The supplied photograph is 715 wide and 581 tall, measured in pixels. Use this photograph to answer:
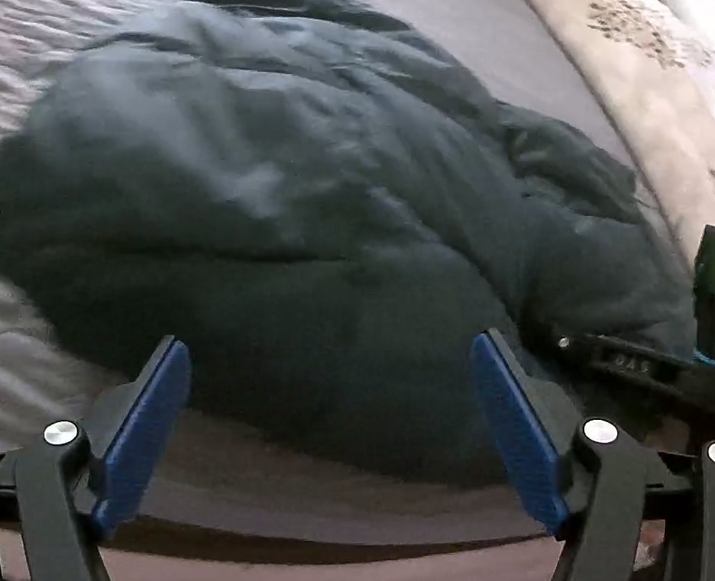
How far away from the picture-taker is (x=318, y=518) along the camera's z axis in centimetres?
20.1

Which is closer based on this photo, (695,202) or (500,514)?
(500,514)

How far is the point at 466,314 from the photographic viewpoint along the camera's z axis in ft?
0.715

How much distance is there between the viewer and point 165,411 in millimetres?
101

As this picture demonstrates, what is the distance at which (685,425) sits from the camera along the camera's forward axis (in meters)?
0.202

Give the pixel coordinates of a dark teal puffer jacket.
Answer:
(276, 209)

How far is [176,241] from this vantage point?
0.169 metres

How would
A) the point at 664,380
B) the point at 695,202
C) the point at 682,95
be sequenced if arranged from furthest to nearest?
the point at 682,95
the point at 695,202
the point at 664,380

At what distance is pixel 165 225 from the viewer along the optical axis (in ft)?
0.546

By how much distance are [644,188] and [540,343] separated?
0.586m

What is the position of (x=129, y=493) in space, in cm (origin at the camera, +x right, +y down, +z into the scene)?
(-4.3, 4.1, 7.6)

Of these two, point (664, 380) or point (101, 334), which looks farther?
point (664, 380)

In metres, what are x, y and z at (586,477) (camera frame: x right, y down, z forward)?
(0.043, 0.037, 0.075)

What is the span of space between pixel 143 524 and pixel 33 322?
106 mm

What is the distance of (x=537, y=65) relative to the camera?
736 mm

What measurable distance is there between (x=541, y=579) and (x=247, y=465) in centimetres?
22.2

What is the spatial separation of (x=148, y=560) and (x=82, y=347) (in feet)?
0.332

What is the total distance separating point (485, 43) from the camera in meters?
0.654
